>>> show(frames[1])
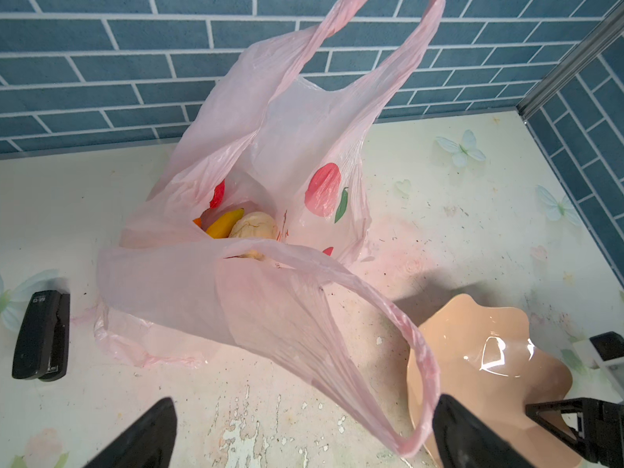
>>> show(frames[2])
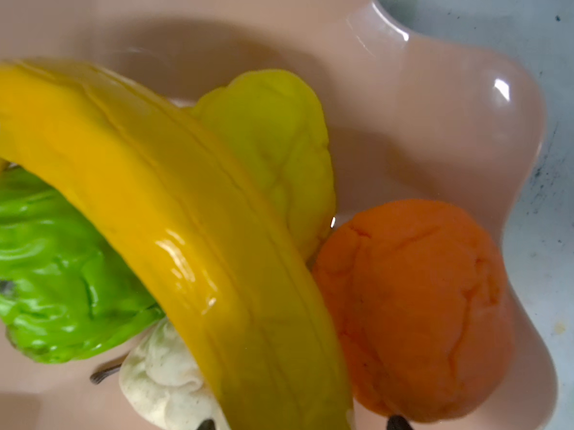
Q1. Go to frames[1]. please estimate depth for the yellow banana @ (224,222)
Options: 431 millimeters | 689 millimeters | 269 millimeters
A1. 431 millimeters

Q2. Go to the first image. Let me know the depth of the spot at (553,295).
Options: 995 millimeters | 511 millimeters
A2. 511 millimeters

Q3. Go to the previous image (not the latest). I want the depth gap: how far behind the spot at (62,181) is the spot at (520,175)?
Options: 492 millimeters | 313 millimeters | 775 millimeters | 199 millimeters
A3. 199 millimeters

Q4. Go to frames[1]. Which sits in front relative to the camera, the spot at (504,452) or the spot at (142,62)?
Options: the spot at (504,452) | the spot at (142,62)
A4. the spot at (504,452)

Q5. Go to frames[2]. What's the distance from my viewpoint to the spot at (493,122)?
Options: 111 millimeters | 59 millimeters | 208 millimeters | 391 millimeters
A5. 111 millimeters

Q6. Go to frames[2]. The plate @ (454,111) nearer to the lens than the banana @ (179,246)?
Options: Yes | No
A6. No

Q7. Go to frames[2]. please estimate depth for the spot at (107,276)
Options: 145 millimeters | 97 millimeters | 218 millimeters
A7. 97 millimeters

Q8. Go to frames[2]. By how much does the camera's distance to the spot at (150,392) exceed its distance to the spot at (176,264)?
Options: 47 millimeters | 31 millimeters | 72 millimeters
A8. 47 millimeters

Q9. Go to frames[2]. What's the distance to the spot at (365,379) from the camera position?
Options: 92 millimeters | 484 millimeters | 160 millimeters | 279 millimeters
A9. 92 millimeters

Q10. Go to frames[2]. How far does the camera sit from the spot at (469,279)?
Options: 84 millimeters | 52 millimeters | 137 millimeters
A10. 84 millimeters

